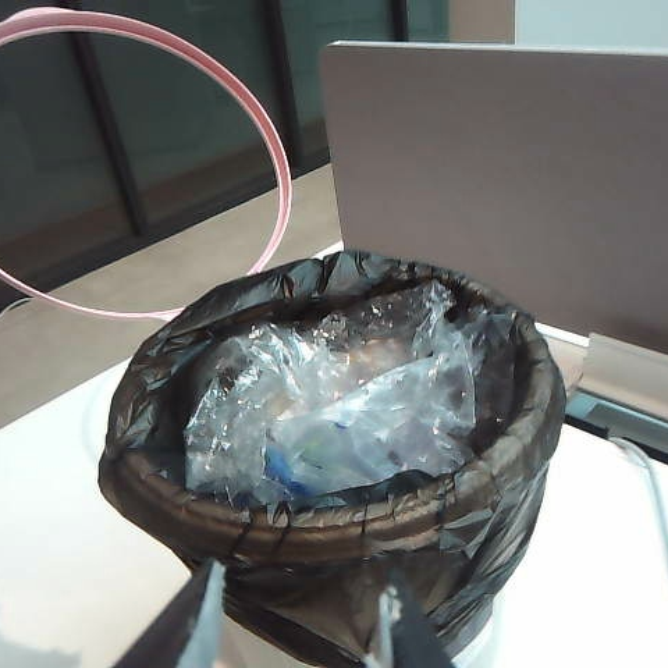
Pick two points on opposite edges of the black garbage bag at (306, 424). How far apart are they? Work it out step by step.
Real span ≈ 23.9 cm
Edge pixels: (151, 337), (525, 546)
Span in the image = √((525 - 151)² + (546 - 337)²) = 428 px
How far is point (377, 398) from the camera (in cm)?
32.7
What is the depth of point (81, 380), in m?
2.211
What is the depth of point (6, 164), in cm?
262.1
